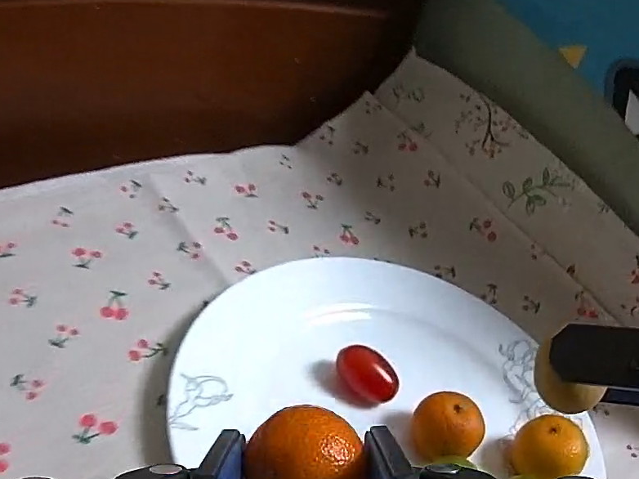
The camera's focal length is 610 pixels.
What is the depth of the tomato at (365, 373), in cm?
27.8
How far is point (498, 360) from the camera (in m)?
0.310
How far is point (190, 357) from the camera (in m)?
0.252
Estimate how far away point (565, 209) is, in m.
0.332
